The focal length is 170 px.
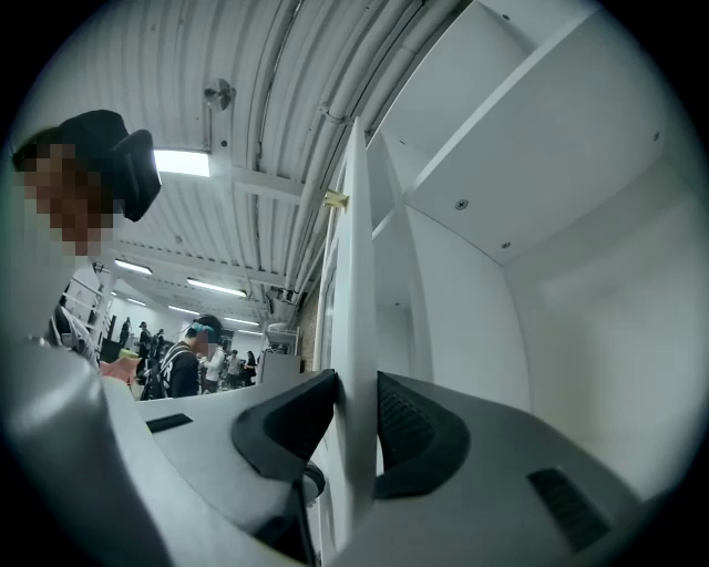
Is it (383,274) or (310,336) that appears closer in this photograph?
(383,274)

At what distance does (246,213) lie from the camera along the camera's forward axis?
1692mm

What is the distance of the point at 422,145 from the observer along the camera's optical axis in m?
0.331

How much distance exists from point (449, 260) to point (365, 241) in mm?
104

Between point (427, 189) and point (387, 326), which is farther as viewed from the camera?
point (387, 326)

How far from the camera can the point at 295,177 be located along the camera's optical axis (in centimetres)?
137.7

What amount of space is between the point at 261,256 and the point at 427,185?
2.847 m

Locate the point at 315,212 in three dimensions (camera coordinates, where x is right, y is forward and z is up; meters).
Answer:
(-0.427, 1.670, 0.791)

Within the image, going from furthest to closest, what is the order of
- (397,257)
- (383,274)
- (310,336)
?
(310,336), (383,274), (397,257)

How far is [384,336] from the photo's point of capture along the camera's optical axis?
42.2cm

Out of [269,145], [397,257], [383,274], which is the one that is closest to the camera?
[397,257]

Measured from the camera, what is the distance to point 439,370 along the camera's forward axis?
4.73 inches

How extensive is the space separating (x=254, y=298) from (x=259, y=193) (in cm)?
321.3

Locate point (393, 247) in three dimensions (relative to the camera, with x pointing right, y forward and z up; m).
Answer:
(0.058, 0.246, 0.059)

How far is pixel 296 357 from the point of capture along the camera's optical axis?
6.982ft

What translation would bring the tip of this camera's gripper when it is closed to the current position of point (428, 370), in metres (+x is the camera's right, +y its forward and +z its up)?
(0.064, 0.011, -0.013)

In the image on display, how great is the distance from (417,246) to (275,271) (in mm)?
3182

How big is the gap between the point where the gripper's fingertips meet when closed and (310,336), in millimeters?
2175

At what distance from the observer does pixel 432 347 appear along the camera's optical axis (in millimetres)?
113

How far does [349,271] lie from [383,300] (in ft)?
1.049

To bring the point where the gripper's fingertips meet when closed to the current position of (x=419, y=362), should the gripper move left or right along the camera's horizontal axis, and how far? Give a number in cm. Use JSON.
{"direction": "right", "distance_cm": 5.8}

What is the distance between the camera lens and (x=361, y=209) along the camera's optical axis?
134 mm

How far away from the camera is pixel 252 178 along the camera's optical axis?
1.206 m

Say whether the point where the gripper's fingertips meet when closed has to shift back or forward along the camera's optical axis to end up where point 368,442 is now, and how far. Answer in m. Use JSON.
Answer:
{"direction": "back", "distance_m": 0.026}

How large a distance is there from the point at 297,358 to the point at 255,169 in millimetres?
2264

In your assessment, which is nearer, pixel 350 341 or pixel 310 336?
pixel 350 341

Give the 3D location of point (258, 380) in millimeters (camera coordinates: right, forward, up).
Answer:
(-1214, 1776, -1181)
